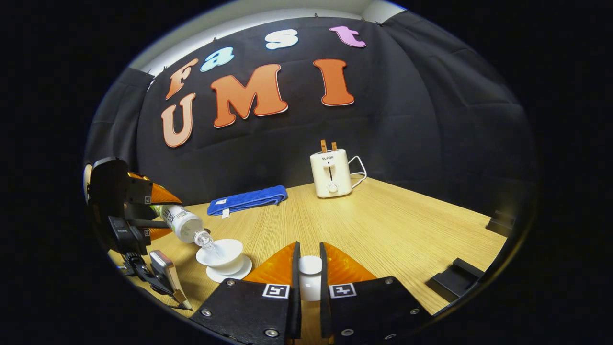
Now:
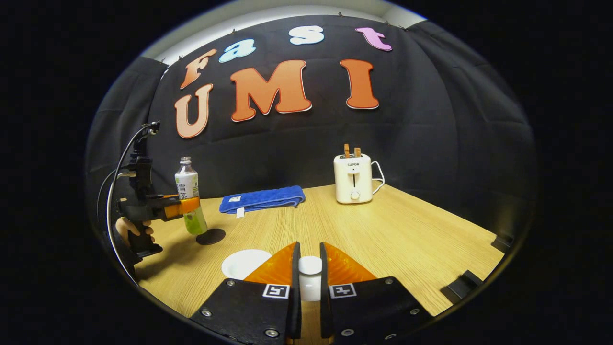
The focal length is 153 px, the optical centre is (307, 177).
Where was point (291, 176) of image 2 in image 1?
[275, 176]
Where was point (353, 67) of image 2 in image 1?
[326, 66]
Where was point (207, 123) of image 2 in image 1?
[191, 131]
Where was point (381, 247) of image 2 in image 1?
[357, 235]
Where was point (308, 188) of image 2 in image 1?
[292, 187]
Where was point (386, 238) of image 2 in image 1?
[362, 227]
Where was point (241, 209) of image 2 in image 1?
[226, 210]
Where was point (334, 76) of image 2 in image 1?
[309, 77]
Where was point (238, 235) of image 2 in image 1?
[221, 233]
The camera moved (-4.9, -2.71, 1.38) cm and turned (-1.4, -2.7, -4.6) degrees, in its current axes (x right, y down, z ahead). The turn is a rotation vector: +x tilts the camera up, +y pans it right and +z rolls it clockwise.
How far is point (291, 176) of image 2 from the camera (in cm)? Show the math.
In image 1: (275, 176)
Lens distortion: small
Without the rotation = (275, 176) rotated by (1.4, 2.7, 4.6) degrees = (283, 170)
Shift in x = 283 - 291 = -8 px, too small to triangulate
Depth: about 71.8 cm
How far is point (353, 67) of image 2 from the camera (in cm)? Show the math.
In image 1: (326, 66)
Lens distortion: too large to triangulate
Depth: about 54.4 cm
